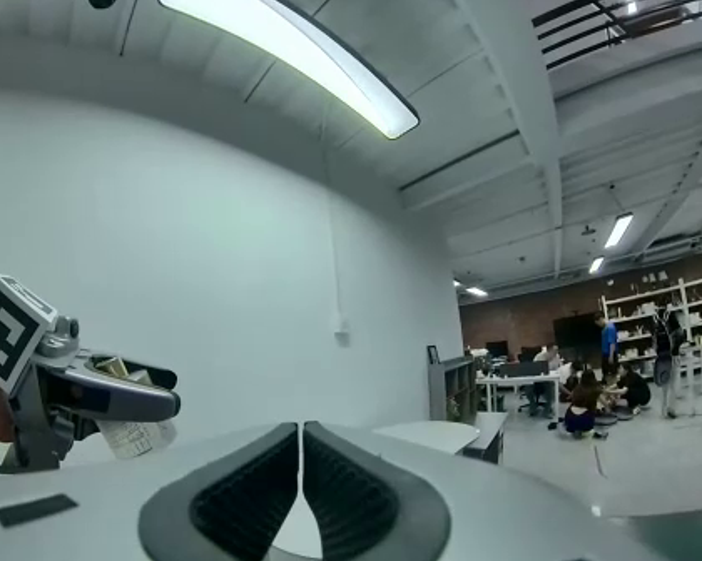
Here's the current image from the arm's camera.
Q1. Range to the spot at pixel (333, 418)?
(A) 212 cm (B) 61 cm (C) 113 cm
A1. C

Q2. What's the length of the vector from the spot at pixel (234, 97) to the spot at pixel (333, 418)?
(A) 179 cm (B) 39 cm (C) 18 cm (D) 84 cm
A2. A

Q3. Need to know how much deeper the spot at pixel (515, 206) is than the spot at pixel (234, 97).
(A) 159 cm (B) 40 cm (C) 80 cm
A3. A

Q4. Please report the distance between the lens and the spot at pixel (453, 338).
(A) 581 cm (B) 386 cm (C) 874 cm (D) 257 cm
A4. D

Q5. Looking at this photo, what's the depth of the spot at pixel (316, 291)?
(A) 176 cm (B) 125 cm
A5. B

